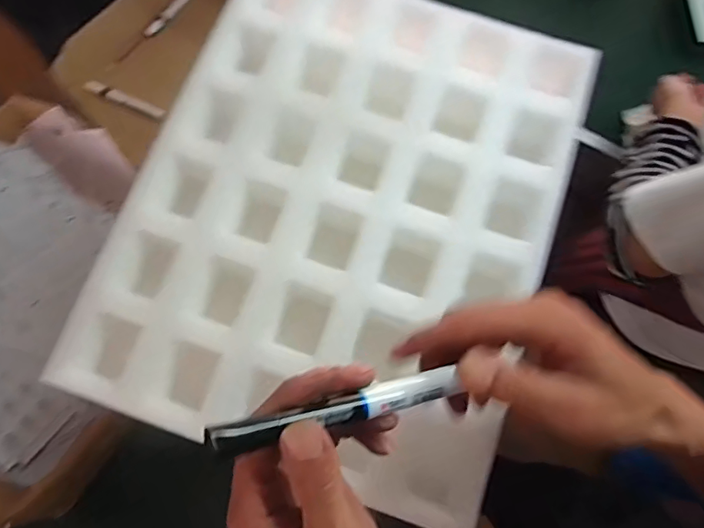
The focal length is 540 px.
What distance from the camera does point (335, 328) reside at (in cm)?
41.0

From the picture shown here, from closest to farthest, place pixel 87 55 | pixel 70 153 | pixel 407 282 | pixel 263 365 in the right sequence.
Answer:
pixel 263 365 < pixel 407 282 < pixel 70 153 < pixel 87 55

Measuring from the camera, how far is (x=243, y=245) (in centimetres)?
42.4

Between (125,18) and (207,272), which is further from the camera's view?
(125,18)

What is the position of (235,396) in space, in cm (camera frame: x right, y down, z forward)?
(-8.5, 9.7, 39.2)

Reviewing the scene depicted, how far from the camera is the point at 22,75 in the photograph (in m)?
1.614

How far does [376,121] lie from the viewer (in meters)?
0.464

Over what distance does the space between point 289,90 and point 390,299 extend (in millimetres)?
204

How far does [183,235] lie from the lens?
42.3cm

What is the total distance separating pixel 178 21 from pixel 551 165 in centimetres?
76.3

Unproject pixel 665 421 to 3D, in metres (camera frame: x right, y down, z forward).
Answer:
(0.167, 0.084, 0.294)

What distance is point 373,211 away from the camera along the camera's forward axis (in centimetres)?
43.5

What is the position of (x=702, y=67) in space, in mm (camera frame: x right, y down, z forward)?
(594, -333, 945)

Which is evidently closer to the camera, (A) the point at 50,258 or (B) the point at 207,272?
(B) the point at 207,272

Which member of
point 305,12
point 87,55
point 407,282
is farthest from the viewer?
point 87,55

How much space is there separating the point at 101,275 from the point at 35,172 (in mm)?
452

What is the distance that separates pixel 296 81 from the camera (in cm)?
47.7

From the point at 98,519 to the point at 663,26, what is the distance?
1.198 meters

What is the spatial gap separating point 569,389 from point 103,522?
0.673m

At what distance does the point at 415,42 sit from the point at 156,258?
29.2cm

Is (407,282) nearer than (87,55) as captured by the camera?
Yes

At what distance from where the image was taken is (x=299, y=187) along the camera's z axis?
0.441 metres

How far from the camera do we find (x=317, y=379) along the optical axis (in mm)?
253
